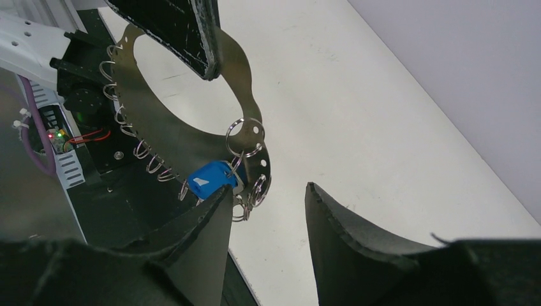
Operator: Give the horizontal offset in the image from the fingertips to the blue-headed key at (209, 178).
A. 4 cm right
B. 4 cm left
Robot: B. 4 cm left
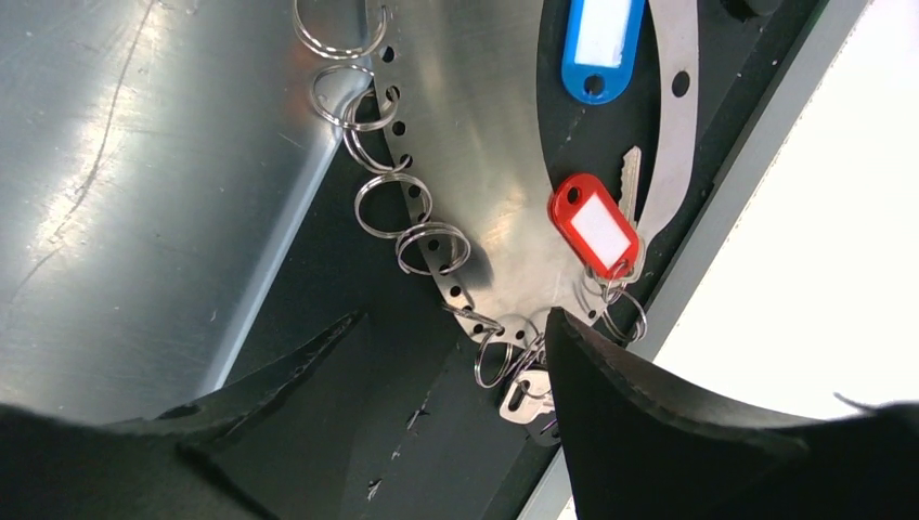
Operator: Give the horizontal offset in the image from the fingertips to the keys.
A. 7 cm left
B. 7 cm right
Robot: B. 7 cm right
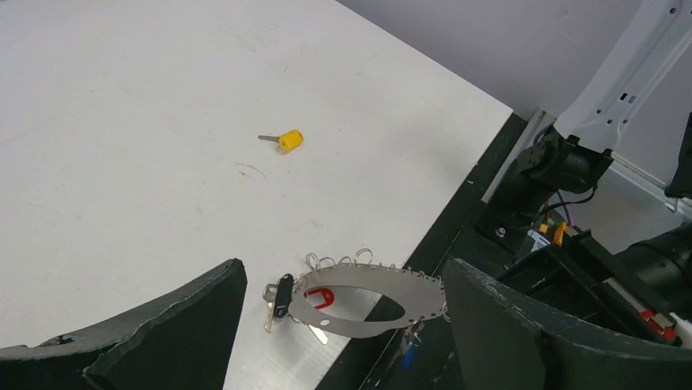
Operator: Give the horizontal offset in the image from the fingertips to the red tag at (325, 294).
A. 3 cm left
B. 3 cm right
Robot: A. 3 cm left
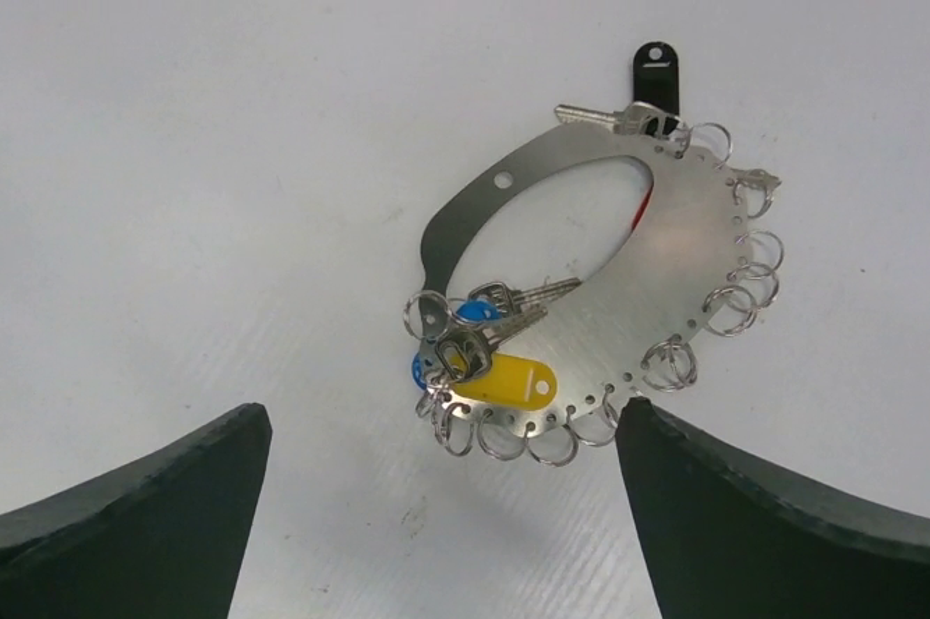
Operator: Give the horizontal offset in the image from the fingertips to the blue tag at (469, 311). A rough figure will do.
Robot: 1 cm right
